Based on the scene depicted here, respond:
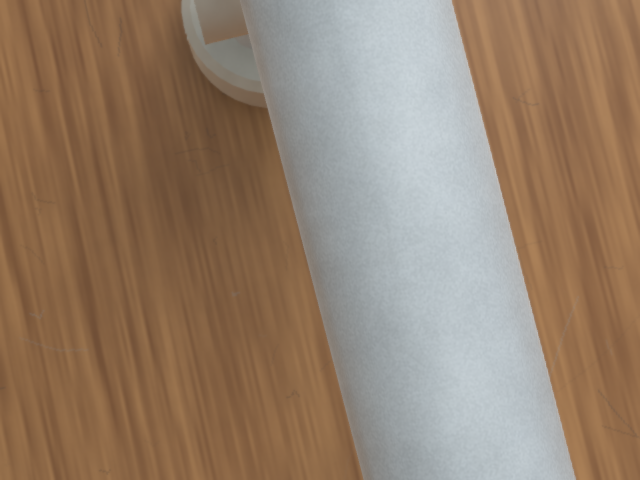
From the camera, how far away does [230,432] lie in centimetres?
76.3

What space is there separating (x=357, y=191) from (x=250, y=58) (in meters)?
0.385

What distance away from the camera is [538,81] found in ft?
2.579

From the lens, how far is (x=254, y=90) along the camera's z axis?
0.754 meters

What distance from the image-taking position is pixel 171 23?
0.791 meters

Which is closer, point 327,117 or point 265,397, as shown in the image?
point 327,117

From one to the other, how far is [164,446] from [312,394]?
0.221 feet

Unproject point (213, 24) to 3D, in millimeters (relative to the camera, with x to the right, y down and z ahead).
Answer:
(-40, -81, 670)

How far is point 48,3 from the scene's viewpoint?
0.792 metres

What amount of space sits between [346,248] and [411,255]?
1.4cm

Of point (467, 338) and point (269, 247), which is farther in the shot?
point (269, 247)

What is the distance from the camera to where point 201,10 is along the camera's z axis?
0.664 meters

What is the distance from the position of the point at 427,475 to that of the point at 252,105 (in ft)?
1.391

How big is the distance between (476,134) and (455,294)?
0.036 meters

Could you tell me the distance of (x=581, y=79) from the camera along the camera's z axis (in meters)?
0.786

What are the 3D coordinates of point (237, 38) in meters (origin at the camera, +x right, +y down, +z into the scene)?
(-0.035, -0.085, 0.747)

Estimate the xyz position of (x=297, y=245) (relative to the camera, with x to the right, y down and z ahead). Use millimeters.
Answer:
(-10, 2, 775)

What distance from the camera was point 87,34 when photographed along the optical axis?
79.0 centimetres

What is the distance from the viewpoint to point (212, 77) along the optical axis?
0.768 m

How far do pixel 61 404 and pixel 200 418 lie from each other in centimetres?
6.0
